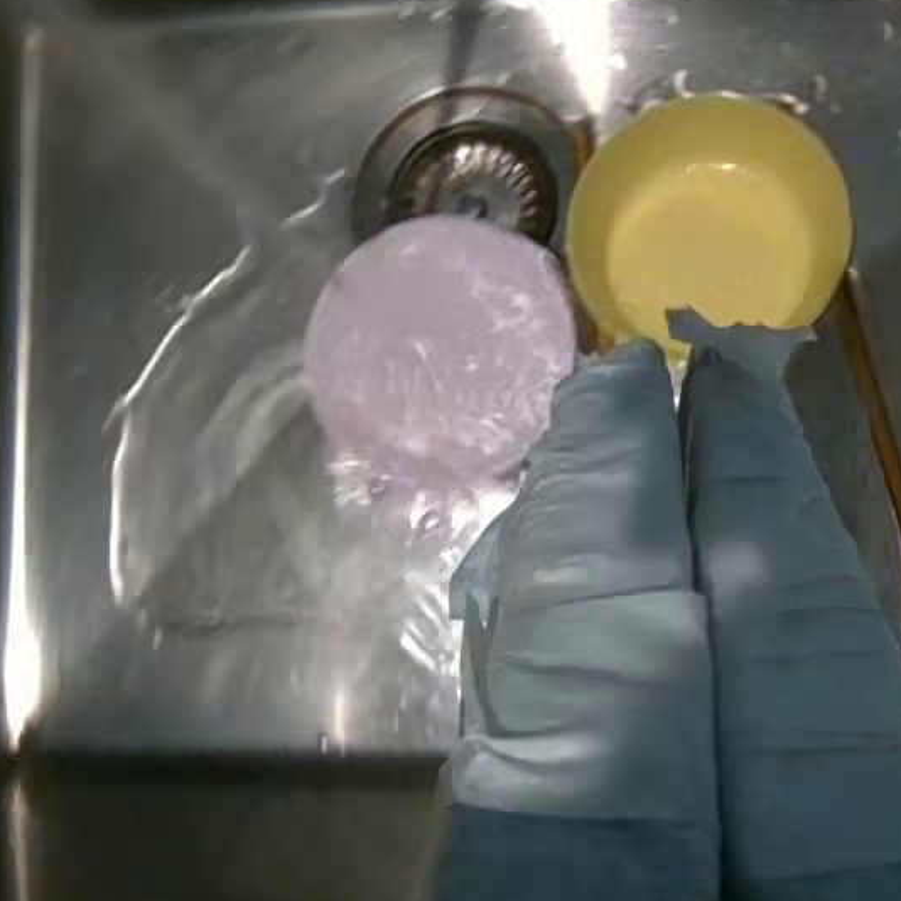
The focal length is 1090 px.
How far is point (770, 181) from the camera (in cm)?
49.4
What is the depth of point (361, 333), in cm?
48.8
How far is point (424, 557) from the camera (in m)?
0.52
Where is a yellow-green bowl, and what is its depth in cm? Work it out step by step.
Position in the image: (714, 208)
Opposite edges: (567, 250), (845, 189)
Size in the image = √((845 − 567)² + (250 − 189)²) = 285 px
Physical size ≈ 12.3 cm
Distance = focal length × physical size / size in the image = 1090 × 12.3 / 285 = 47.0 cm
